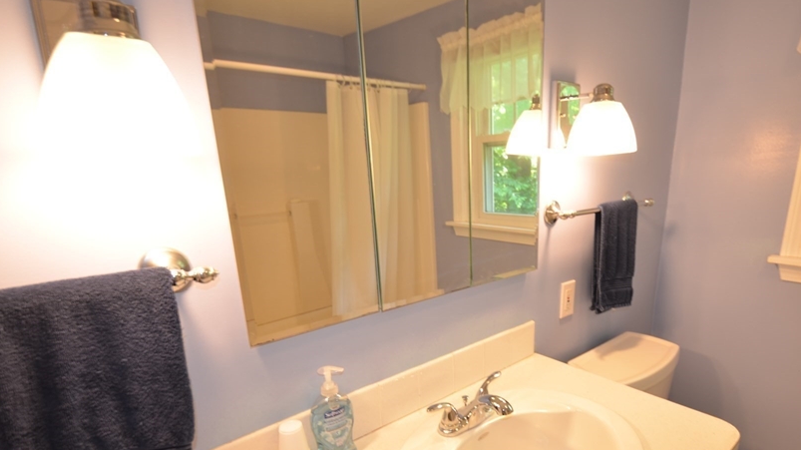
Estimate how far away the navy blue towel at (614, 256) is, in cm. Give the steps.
Edge pixels: (616, 200), (611, 309)
True size ≈ 36.1 cm
Size in the image = √((616 - 611)² + (309 - 200)²) = 109 px
Focal length ≈ 420 px
Depth = focal length × true size / size in the image = 420 × 36.1 / 109 = 139.1 cm
